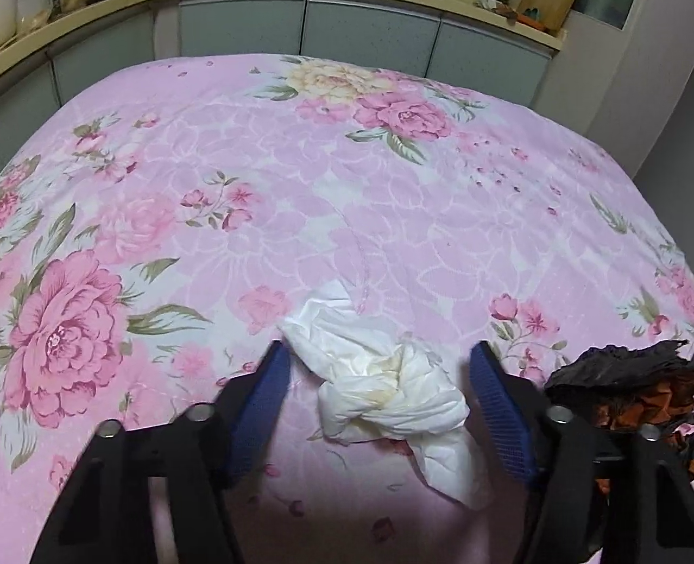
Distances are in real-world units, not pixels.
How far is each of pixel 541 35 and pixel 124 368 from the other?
1120 millimetres

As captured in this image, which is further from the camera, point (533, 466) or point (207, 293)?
point (207, 293)

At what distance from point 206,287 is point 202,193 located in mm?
60

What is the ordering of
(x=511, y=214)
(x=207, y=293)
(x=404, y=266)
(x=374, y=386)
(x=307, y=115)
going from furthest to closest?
1. (x=307, y=115)
2. (x=511, y=214)
3. (x=404, y=266)
4. (x=207, y=293)
5. (x=374, y=386)

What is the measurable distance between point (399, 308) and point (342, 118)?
156 millimetres

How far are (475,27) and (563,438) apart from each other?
3.278 ft

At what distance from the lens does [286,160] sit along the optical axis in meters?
0.185

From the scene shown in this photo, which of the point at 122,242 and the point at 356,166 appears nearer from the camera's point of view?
the point at 122,242

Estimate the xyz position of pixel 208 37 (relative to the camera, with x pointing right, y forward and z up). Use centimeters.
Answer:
(-39.9, 67.8, 65.7)

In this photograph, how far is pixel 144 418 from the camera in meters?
0.096

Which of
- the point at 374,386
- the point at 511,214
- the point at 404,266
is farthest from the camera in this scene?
the point at 511,214

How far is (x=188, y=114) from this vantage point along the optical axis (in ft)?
0.665

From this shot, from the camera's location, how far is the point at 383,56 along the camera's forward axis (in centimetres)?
75.8

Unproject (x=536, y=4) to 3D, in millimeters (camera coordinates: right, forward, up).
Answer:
(588, 662, 896)

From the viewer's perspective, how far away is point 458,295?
147 millimetres

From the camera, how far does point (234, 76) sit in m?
0.244

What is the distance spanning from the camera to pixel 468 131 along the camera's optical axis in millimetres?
243

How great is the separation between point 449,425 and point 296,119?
210 millimetres

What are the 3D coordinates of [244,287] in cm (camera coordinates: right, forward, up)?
(-4.2, 13.4, -0.3)

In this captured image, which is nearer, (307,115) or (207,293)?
(207,293)

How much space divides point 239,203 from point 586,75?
95.6 centimetres

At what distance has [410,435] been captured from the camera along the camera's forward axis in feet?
0.326

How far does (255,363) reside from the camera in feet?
0.382
